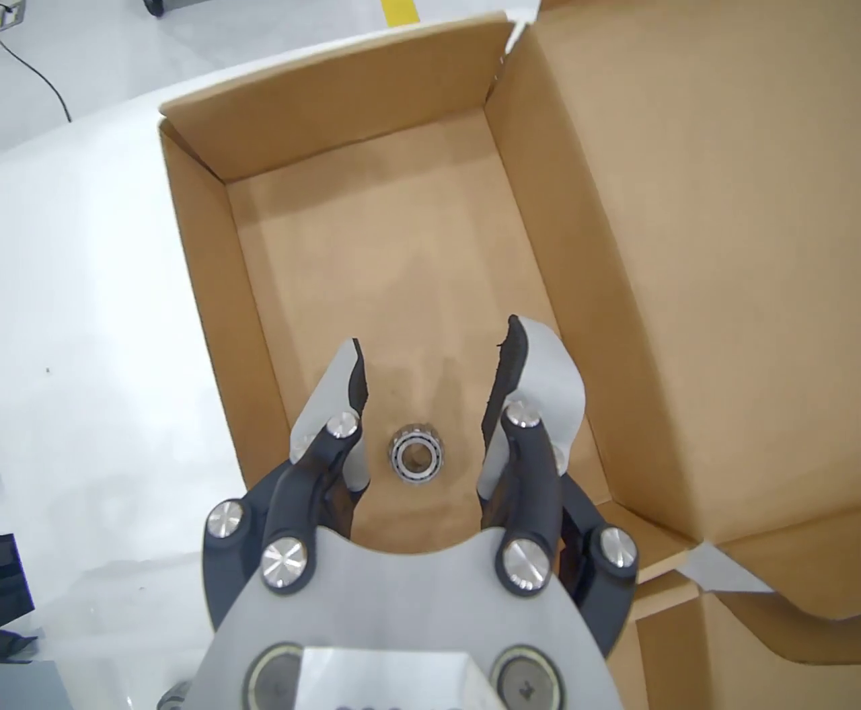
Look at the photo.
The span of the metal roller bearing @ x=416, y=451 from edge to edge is 3.4cm.
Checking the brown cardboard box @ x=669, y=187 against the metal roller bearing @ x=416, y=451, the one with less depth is the brown cardboard box.
